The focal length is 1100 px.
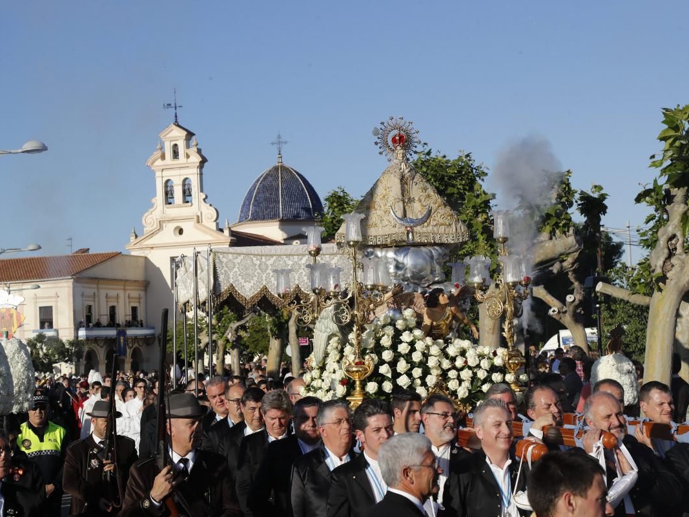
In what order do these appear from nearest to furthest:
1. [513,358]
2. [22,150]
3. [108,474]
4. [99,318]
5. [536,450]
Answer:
[536,450], [108,474], [513,358], [22,150], [99,318]

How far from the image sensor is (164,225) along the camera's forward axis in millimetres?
79609

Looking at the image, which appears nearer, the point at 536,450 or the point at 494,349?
the point at 536,450

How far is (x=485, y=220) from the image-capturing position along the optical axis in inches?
737

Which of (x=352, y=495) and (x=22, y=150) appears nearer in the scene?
(x=352, y=495)

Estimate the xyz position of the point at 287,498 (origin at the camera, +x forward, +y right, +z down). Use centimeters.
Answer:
(712, -37, 155)

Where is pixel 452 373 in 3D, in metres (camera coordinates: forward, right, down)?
(10.28, 1.00, 1.07)

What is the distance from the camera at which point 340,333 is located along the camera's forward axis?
510 inches

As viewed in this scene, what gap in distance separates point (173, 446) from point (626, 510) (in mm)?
2439

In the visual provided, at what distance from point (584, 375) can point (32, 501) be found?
10.8 metres

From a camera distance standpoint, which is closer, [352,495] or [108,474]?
[352,495]

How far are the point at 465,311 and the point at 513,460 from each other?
21.8 ft

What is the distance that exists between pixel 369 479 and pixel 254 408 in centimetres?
268

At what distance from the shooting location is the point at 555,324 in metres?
53.0

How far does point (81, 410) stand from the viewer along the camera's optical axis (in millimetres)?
17506

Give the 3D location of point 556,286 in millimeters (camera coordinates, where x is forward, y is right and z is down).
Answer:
(51749, 9911, 1314)

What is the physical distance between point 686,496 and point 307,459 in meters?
2.19

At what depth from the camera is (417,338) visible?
1063 cm

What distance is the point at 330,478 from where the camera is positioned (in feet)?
20.4

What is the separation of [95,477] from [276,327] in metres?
25.9

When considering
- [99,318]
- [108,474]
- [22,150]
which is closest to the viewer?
[108,474]

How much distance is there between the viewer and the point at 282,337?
1406 inches

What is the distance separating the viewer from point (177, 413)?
6186mm
